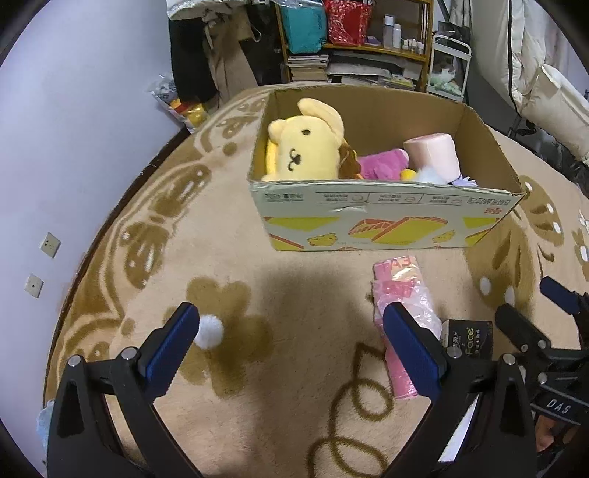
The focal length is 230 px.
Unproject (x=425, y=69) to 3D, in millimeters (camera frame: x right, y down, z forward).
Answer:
(617, -787, 683)

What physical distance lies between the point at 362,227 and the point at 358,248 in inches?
1.76

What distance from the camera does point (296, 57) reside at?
0.809 meters

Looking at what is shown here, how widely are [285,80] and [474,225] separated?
114.0 cm

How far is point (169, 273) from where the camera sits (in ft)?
0.790

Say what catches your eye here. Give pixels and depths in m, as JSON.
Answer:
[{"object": "black tissue pack", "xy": [468, 338], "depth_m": 0.151}, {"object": "white pompom", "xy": [209, 332], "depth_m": 0.197}, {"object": "pink plush", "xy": [379, 164], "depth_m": 0.200}, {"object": "pink roll", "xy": [433, 154], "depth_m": 0.185}, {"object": "pink plastic-wrapped pack", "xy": [414, 299], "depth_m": 0.176}, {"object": "open cardboard box", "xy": [387, 217], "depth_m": 0.168}]

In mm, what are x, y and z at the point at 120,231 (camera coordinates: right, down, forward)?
(-271, -13, 286)

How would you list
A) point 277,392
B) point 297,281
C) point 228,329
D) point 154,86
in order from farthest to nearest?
point 154,86
point 297,281
point 228,329
point 277,392

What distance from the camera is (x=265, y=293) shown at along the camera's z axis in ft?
0.719

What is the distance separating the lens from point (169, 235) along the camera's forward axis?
269mm

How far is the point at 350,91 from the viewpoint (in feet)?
0.655

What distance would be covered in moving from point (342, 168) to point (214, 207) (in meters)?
0.173

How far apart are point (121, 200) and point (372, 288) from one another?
1.176 m

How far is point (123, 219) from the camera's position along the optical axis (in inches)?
12.04

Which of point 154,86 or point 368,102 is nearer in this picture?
point 368,102

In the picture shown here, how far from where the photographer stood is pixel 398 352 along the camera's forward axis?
0.282ft

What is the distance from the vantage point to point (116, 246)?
0.906 feet

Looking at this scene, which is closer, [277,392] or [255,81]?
[277,392]
